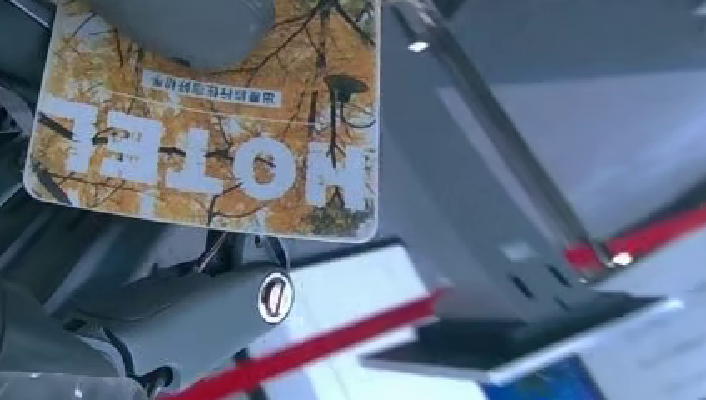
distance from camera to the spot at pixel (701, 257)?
6.81 m from the camera.
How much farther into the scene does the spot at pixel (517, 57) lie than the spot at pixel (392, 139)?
The spot at pixel (517, 57) sits 1.47 m further back.
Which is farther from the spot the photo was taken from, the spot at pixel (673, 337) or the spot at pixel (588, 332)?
That would be the spot at pixel (673, 337).
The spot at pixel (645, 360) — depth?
That's 7.25 m.
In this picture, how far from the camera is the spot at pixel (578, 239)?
Somewhere near 1.82 m.
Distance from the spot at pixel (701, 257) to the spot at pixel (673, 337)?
roughly 0.79 m
